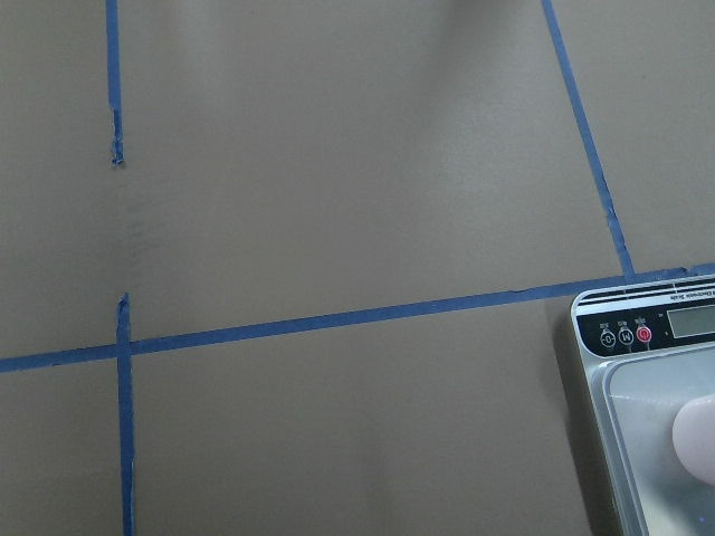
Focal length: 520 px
the spot at (421, 325) depth estimate (mm)	402
lens-to-spot at (419, 235) distance (mm)	421
estimated depth of the spot at (385, 476) (mm)	371
